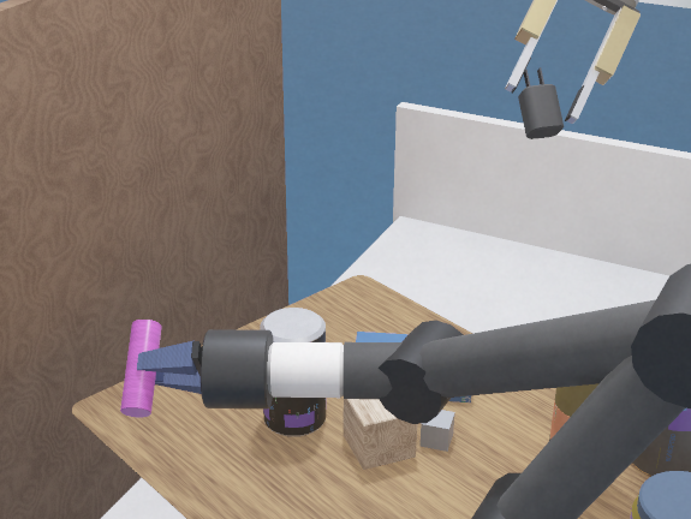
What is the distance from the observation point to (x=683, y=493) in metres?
0.856

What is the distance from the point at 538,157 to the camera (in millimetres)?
1372

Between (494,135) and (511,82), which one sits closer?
(511,82)

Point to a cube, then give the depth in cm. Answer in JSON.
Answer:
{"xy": [438, 431], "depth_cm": 103.8}

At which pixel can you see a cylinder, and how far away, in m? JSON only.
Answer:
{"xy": [136, 379], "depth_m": 0.887}

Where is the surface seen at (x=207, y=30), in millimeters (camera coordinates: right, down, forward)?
(-176, -292, 1311)

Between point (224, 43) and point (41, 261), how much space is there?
0.408 metres

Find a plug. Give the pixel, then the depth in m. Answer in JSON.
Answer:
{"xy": [540, 108], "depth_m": 0.861}

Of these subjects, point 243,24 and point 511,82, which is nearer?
point 511,82

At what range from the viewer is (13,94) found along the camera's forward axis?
40.31 inches

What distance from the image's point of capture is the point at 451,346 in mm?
824

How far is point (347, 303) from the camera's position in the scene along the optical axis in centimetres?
129.6

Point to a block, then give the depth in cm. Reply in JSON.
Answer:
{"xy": [376, 434], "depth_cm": 100.4}

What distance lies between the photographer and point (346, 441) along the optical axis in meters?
1.058

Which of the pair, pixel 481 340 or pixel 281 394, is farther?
pixel 281 394

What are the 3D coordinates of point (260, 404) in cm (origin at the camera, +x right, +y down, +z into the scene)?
(-7.3, 12.4, 88.0)

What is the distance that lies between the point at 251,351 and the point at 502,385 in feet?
0.730

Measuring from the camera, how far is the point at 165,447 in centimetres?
105.0

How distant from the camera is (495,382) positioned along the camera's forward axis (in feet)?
2.538

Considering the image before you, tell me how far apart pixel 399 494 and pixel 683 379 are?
0.444 m

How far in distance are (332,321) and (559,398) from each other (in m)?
0.376
